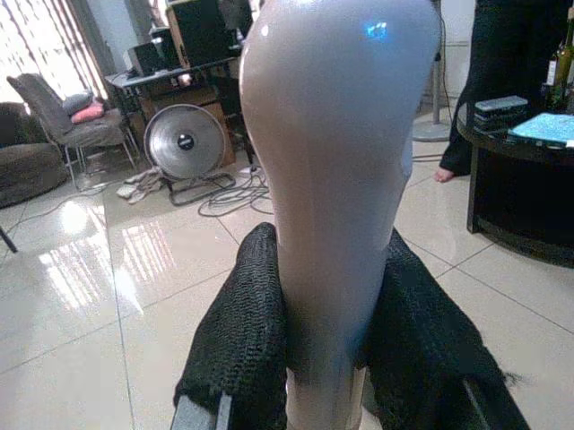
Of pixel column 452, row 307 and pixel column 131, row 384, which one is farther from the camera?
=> Looks like pixel column 131, row 384.
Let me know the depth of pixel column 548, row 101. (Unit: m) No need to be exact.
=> Maybe 1.23 m.
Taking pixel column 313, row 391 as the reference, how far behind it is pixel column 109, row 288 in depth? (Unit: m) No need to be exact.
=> That's about 1.35 m.
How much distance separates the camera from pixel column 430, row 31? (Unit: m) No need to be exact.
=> Depth: 0.06 m.
